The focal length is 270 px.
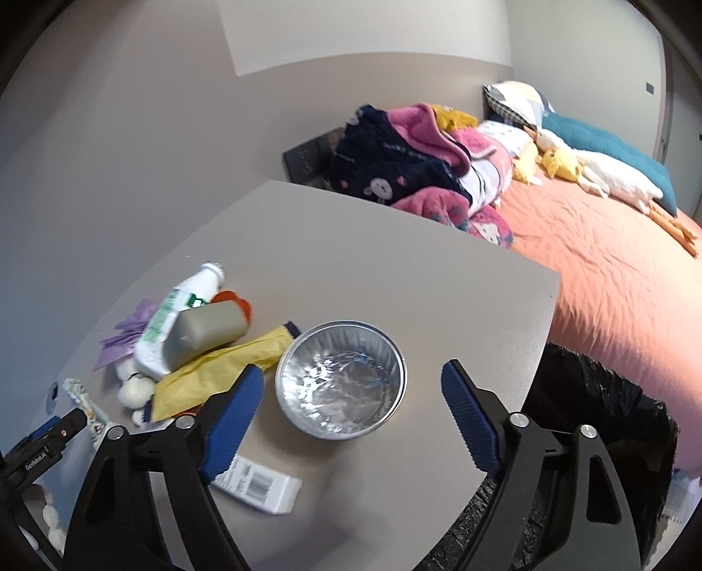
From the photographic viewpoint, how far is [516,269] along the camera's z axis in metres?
0.237

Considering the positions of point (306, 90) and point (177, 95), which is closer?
point (177, 95)

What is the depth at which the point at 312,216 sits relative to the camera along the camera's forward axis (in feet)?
1.161

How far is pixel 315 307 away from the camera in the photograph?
0.813 feet

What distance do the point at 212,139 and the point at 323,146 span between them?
9.91 inches

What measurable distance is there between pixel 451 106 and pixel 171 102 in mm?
1062

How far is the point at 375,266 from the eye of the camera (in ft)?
0.889

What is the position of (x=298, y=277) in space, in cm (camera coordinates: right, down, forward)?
(-5.6, -1.9, 27.8)

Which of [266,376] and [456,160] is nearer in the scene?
[266,376]

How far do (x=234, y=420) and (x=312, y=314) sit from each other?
16.4cm

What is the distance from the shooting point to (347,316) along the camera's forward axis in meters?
0.235

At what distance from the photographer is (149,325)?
0.211 metres

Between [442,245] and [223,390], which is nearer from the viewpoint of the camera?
[223,390]

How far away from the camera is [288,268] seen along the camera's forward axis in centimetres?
29.0

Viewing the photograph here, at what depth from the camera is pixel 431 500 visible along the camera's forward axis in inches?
5.11

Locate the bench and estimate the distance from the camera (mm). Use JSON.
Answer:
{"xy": [351, 246], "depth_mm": 297}

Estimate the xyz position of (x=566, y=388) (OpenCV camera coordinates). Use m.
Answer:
(0.291, 0.125, 0.264)

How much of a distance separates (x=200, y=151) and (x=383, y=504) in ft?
1.628
